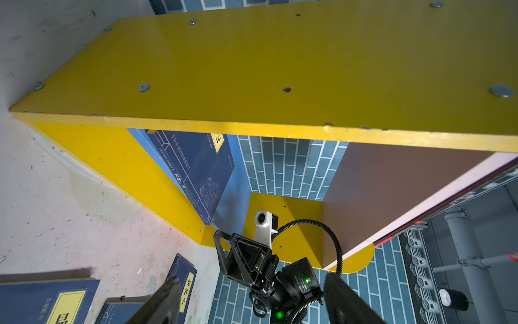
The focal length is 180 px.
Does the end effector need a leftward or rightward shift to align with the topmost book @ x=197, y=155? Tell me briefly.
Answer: With the gripper as reference, the topmost book @ x=197, y=155 sits to the left.
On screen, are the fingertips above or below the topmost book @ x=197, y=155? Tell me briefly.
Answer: In the image, the fingertips are below the topmost book @ x=197, y=155.
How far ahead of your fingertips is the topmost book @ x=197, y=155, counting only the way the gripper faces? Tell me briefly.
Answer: The approach depth from the fingertips to the topmost book @ x=197, y=155 is about 0.180m.
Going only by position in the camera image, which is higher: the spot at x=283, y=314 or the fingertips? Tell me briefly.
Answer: The fingertips are higher in the camera image.
